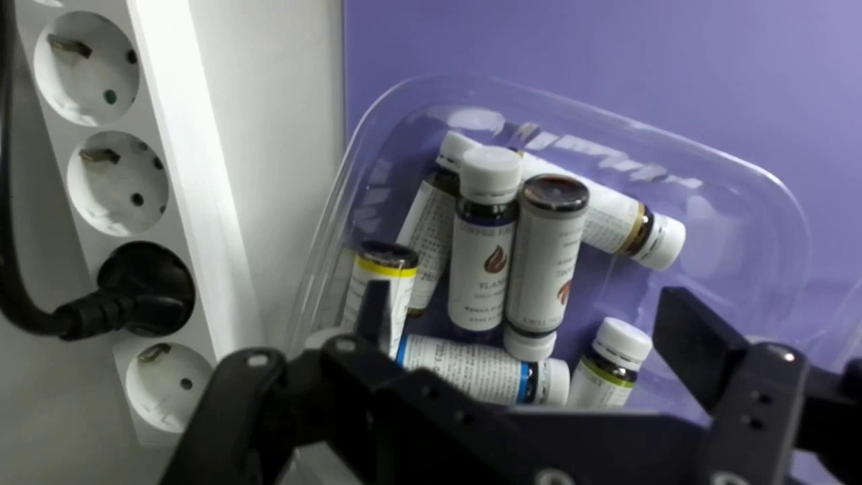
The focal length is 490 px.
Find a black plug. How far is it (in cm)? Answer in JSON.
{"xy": [142, 300], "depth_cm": 18.2}
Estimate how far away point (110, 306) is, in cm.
16.7
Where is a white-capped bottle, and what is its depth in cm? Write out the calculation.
Position in the image: (555, 196)
Opposite edges: (511, 262), (573, 273)
Apparent size = √((573 − 511)² + (273 − 262)²) = 63 px
Actual size ≈ 2.3 cm
Depth = focal length × actual size ÷ apparent size = 490 × 2.3 ÷ 63 = 17.9 cm
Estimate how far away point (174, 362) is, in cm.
22.2
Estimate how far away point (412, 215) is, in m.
0.199
